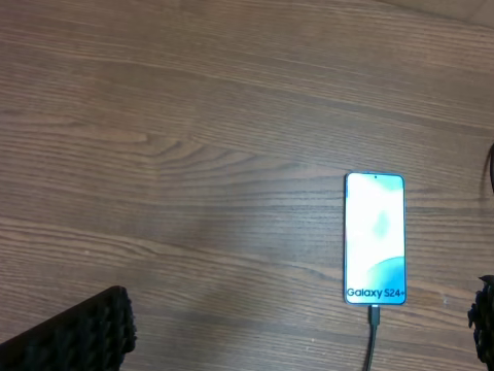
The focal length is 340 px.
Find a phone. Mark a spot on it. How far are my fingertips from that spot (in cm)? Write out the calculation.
Where the fingertips would meet: pixel (289, 304), depth: about 9.5 cm
Phone: pixel (376, 262), depth: about 39.9 cm
Forward = object depth - fingertip depth = 39.9 - 9.5 = 30.4 cm
Right of the fingertips: about 10.0 cm
Down from the fingertips: about 5.7 cm
Distance = sqrt(forward^2 + right^2 + down^2) = sqrt(30.4^2 + 10.0^2 + 5.7^2) = 32.5 cm
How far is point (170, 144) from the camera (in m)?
0.400
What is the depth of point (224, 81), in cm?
42.1
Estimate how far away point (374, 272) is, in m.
0.396
